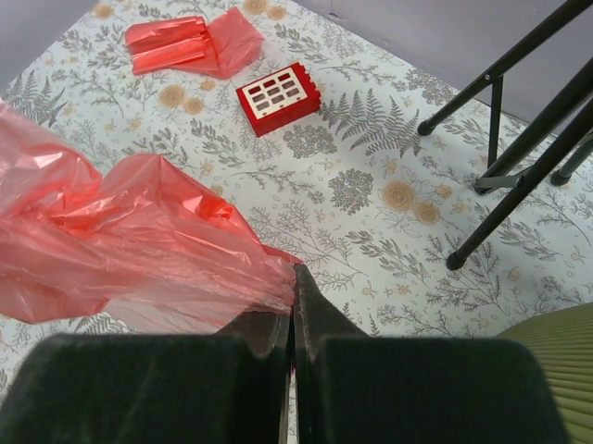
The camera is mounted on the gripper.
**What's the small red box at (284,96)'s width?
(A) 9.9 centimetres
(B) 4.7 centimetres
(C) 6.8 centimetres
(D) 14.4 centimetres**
(C)

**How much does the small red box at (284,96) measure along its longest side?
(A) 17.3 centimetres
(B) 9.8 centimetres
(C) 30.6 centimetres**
(B)

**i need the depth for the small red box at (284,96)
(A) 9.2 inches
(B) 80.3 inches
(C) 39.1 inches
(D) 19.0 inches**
(D)

